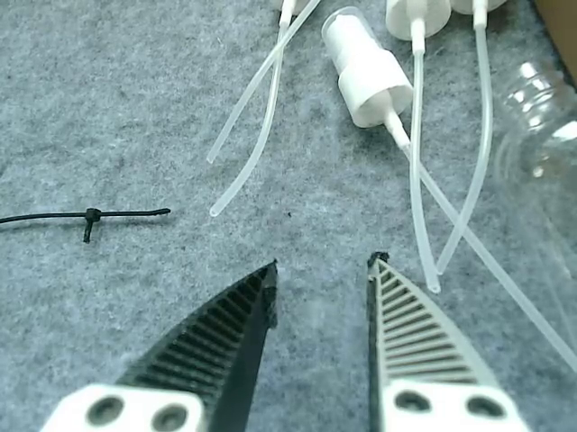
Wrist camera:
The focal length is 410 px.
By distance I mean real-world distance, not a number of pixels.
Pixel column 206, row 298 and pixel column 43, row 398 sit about 7.3 centimeters from each other.
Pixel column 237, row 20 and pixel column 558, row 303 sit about 16.7 centimeters from each other.
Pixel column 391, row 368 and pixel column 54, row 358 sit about 13.3 centimeters from each other.
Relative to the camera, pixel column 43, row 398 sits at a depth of 15.3 centimeters.
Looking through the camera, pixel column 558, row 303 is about 12.4 centimeters away.
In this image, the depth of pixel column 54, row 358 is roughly 15.6 centimeters.
